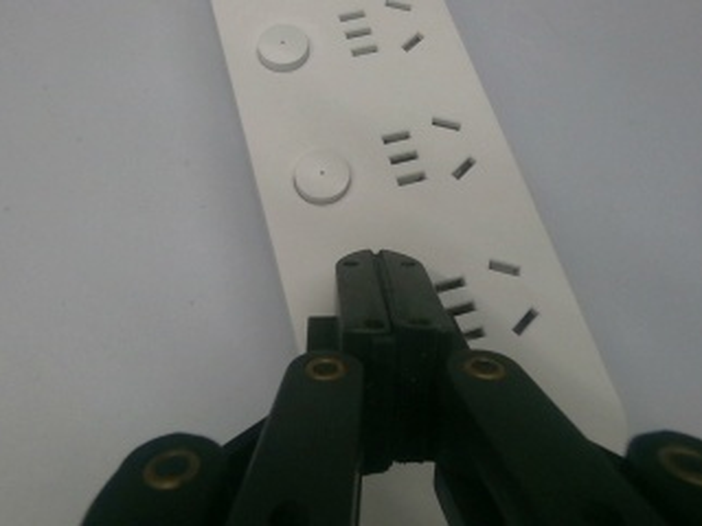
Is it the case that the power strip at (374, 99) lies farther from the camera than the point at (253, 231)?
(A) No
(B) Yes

A

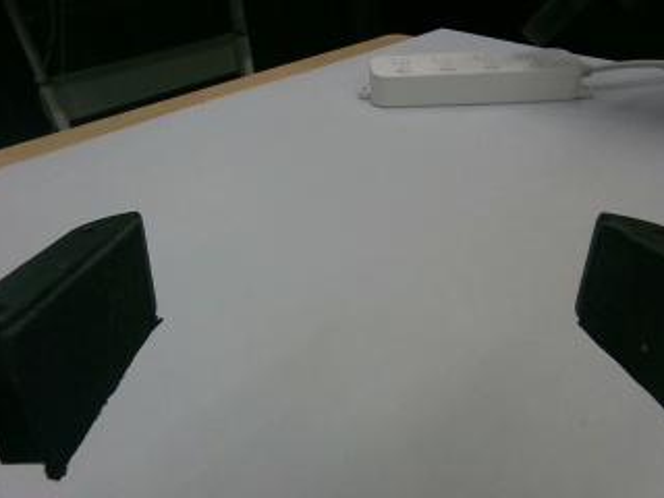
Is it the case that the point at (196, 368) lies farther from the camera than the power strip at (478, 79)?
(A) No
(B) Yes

A

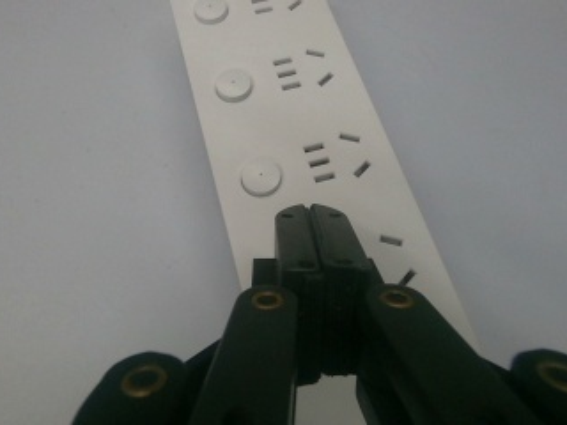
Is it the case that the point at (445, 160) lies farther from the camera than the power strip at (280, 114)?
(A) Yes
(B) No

A

